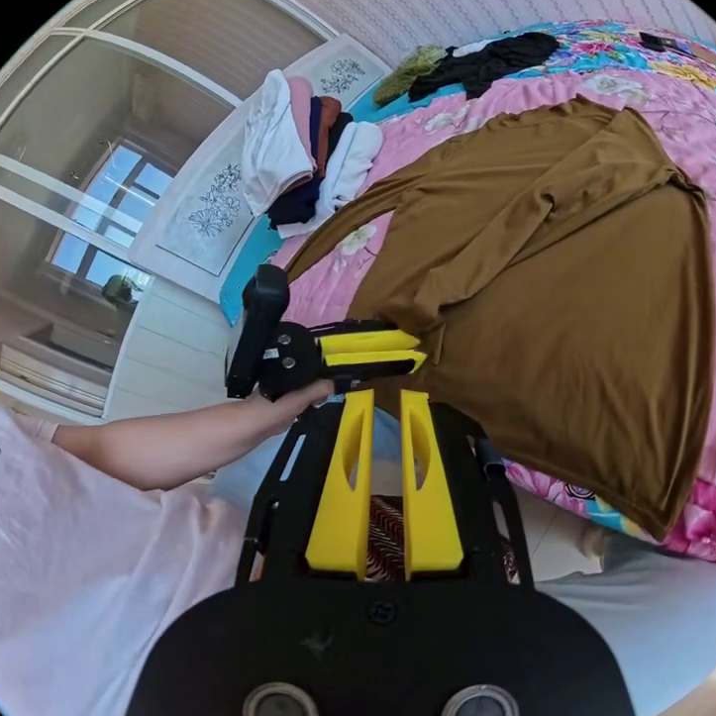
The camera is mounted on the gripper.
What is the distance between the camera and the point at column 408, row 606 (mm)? 39 mm
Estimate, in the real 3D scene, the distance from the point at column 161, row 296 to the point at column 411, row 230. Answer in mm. 1287 mm
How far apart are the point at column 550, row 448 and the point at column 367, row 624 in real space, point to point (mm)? 237 mm
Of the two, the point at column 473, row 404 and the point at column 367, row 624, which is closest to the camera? the point at column 367, row 624
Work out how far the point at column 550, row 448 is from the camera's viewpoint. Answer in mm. 200 mm
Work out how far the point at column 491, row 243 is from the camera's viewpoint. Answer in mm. 290 mm
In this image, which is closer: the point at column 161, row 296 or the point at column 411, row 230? the point at column 411, row 230
